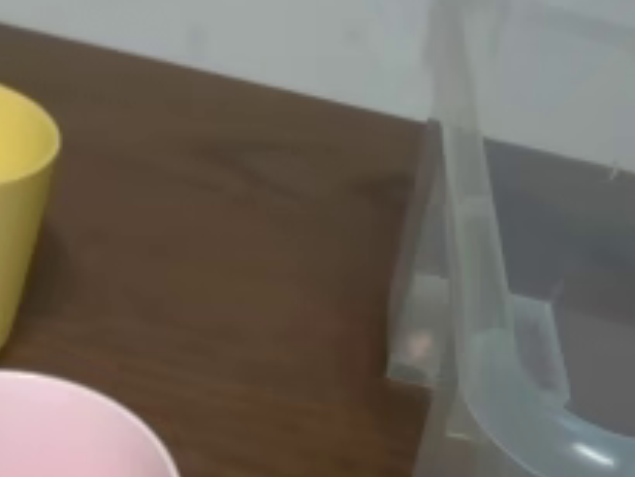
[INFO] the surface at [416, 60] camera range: 599 millimetres
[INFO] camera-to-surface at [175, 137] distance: 533 millimetres
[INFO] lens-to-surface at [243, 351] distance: 398 millimetres
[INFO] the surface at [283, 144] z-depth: 555 millimetres
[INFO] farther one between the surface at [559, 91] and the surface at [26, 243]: the surface at [559, 91]
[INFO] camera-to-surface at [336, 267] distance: 463 millimetres
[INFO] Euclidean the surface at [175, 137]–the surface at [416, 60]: 158 millimetres
